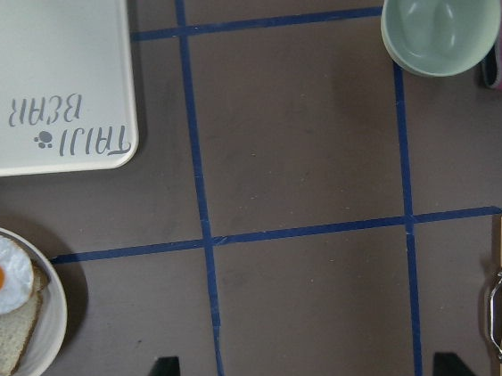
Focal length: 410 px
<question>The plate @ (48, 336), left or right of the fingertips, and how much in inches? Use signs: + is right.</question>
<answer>-10.9</answer>
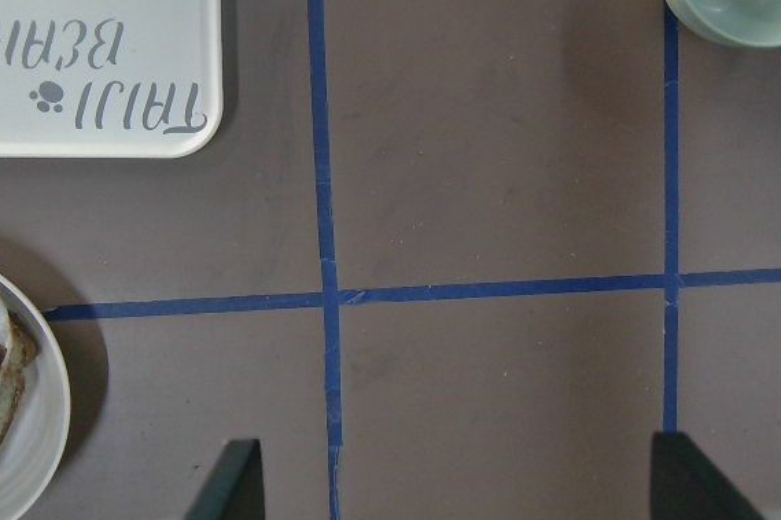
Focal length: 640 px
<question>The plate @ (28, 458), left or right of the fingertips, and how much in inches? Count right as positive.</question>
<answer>-10.1</answer>
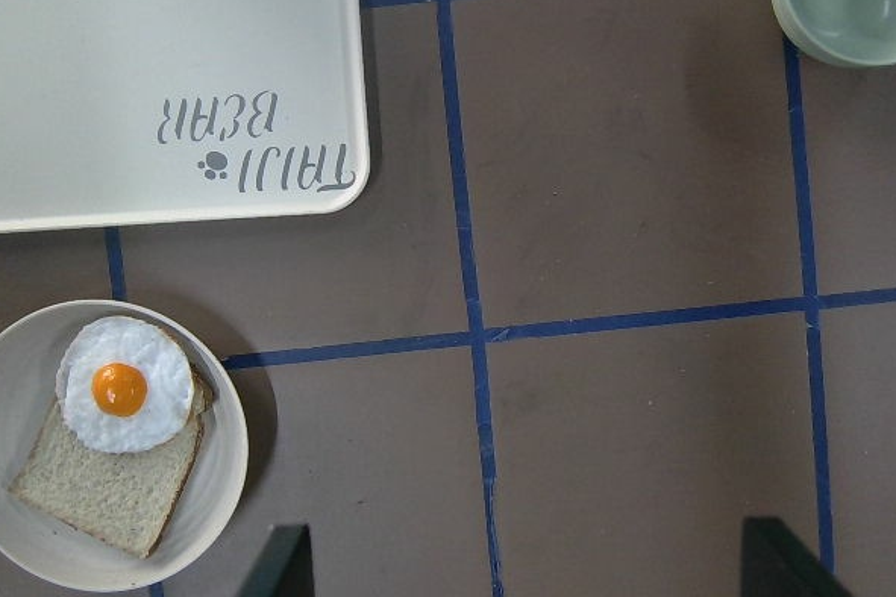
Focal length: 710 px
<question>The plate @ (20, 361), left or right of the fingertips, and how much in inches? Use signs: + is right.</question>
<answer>-12.6</answer>
